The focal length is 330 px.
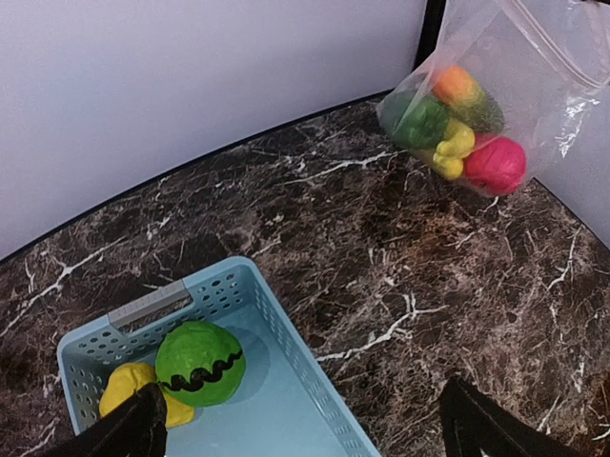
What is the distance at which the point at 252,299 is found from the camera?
34.4cm

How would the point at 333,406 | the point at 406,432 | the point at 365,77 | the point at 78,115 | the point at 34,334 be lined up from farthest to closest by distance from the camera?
the point at 365,77, the point at 78,115, the point at 34,334, the point at 406,432, the point at 333,406

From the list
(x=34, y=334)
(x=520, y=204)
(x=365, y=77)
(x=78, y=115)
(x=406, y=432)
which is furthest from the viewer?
(x=365, y=77)

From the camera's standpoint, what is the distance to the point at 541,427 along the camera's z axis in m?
0.25

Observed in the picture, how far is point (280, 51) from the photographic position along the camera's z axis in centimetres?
48.0

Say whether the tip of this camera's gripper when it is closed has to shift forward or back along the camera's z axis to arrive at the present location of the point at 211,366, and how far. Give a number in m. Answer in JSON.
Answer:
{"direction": "forward", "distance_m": 0.149}

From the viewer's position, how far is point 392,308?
353 millimetres

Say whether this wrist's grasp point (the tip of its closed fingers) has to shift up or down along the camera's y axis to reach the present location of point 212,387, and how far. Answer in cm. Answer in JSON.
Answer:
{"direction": "down", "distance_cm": 7.4}

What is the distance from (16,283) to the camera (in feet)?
1.17

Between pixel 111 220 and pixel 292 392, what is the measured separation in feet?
1.13

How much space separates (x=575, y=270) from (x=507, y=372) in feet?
0.74

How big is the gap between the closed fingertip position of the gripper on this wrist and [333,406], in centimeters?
16.1

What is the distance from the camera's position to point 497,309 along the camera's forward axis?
346 mm

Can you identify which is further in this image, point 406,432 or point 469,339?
point 469,339

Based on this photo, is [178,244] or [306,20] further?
[306,20]

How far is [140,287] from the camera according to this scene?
0.36 meters

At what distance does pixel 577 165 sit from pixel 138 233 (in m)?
0.77

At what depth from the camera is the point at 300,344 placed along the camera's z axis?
24.5 centimetres

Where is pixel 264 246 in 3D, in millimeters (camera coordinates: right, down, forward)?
(-40, 20, 404)

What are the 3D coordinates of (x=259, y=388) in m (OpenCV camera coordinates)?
(-0.037, 0.158, 0.296)

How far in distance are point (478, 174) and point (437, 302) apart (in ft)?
0.51

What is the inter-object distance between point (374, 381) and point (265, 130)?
0.45 meters

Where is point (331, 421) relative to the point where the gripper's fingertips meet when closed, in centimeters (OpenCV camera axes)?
(2.8, 11.8, 16.6)

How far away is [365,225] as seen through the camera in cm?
42.5

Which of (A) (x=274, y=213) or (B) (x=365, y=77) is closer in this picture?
(A) (x=274, y=213)

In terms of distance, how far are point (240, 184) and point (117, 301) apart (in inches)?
9.33

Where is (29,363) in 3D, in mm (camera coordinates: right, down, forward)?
(-337, 168, 291)
